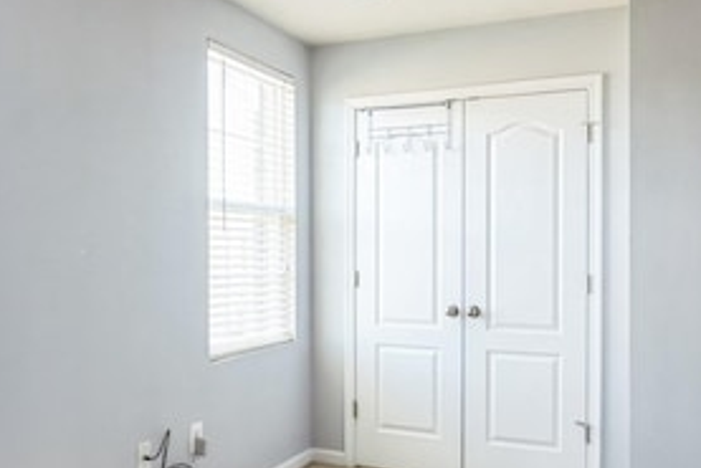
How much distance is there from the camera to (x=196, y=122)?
3623 mm

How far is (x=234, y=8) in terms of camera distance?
13.0 feet

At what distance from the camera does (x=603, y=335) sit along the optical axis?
4154 mm

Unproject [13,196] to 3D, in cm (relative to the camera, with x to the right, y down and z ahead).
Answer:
(-115, -13, 253)

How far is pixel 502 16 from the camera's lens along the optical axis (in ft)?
14.0

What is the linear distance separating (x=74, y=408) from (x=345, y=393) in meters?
2.16

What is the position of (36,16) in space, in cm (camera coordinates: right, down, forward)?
(-111, -77, 264)

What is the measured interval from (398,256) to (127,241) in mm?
1892

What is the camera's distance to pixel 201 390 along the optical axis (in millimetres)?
3622

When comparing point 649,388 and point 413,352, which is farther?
point 413,352

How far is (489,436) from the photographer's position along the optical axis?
14.4 feet

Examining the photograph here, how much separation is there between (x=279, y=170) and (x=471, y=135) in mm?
1109

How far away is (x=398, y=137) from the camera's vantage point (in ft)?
15.1

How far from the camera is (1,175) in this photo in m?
2.48

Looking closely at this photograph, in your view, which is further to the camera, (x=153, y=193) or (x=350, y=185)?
(x=350, y=185)

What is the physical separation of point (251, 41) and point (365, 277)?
153 cm

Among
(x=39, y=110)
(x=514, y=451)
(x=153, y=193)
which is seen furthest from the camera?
(x=514, y=451)

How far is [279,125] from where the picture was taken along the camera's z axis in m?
4.48

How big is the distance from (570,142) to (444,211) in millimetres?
770

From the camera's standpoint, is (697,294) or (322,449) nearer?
(697,294)

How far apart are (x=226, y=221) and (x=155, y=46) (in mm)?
983

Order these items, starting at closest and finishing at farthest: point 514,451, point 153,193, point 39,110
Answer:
point 39,110 < point 153,193 < point 514,451

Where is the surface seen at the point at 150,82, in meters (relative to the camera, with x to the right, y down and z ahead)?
(-0.87, -0.66, 3.28)
